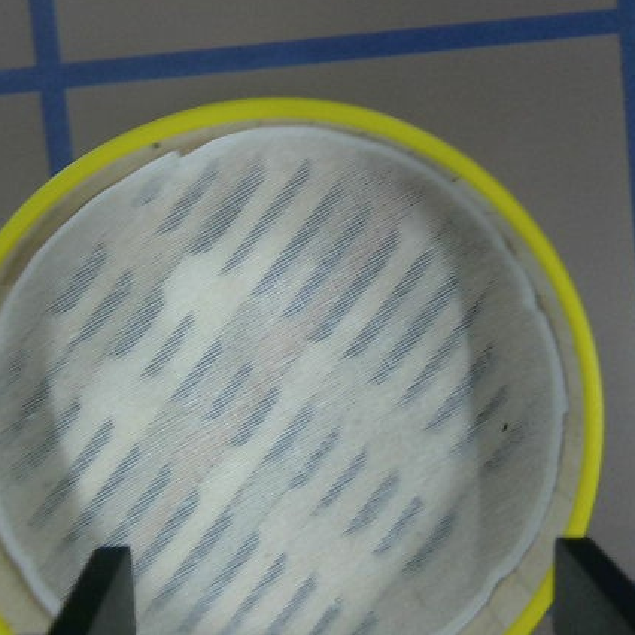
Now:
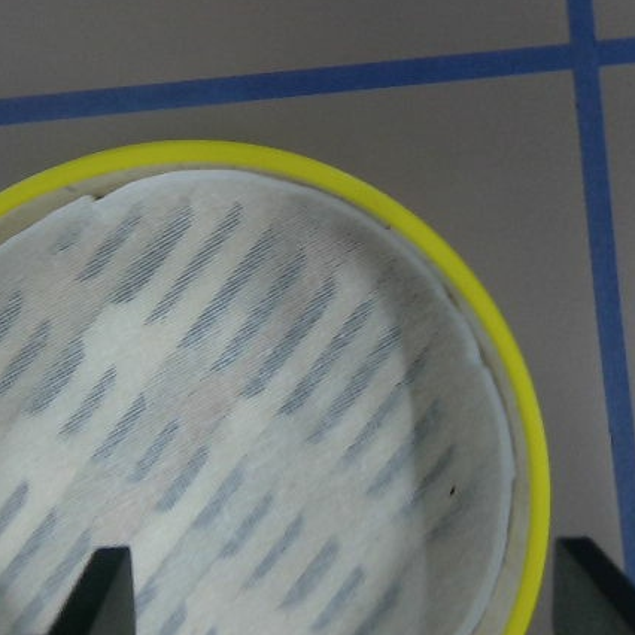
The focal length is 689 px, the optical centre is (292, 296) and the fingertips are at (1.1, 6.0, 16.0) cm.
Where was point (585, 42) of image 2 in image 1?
[630, 7]
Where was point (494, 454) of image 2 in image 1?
[546, 392]
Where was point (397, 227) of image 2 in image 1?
[465, 178]
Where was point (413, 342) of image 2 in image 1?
[471, 289]
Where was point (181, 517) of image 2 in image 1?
[254, 452]
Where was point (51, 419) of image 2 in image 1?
[134, 362]
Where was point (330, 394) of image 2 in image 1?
[392, 338]
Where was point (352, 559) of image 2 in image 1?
[412, 490]
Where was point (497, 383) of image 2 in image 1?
[551, 326]
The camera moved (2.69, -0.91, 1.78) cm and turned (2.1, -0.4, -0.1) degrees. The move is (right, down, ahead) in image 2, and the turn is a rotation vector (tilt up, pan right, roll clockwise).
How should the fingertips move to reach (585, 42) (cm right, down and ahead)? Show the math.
Same point in image 1: (630, 7)
Lens distortion: small
With the camera's turn undone = (630, 7) rotated by (-2.1, 0.4, 0.1) degrees = (632, 36)
Parallax in x = 632 − 585 = 47 px
Pixels from centre = 632 − 292 = 340 px
Depth = (focal length × move right − pixels from centre × move ahead) / parallax = (689 × 2.69 − 340 × 1.78) / 47 = (1853.41 − 605.2) / 47 = 1248.21 / 47 = 26.6 cm
Right of the camera = (x − centre x) × depth / focal length = (585 − 292) × 26.6 / 689 = 11.3 cm
Down from the camera = (y − centre y) × depth / focal length = (42 − 296) × 26.6 / 689 = -9.8 cm
From the fingertips = (right, down, depth) − fingertips = (11.3, -9.8, 26.6) − (1.1, 6.0, 16.0) = (10.2, -15.8, 10.6) cm
If I closed now, would that point be between the fingertips? no
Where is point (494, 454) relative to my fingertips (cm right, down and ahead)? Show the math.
Same point in image 1: (546, 392)
Lens distortion: small
With the camera's turn undone = (546, 392) rotated by (-2.1, 0.4, 0.1) degrees = (553, 419)
Parallax in x = 553 − 494 = 59 px
Pixels from centre = 553 − 292 = 261 px
Depth = (focal length × move right − pixels from centre × move ahead) / parallax = (689 × 2.69 − 261 × 1.78) / 59 = (1853.41 − 464.58) / 59 = 1388.83 / 59 = 23.5 cm
Right of the camera = (x − centre x) × depth / focal length = (494 − 292) × 23.5 / 689 = 6.9 cm
Down from the camera = (y − centre y) × depth / focal length = (454 − 296) × 23.5 / 689 = 5.4 cm
From the fingertips = (right, down, depth) − fingertips = (6.9, 5.4, 23.5) − (1.1, 6.0, 16.0) = (5.8, -0.6, 7.5) cm
If I closed now, would that point be between the fingertips? no
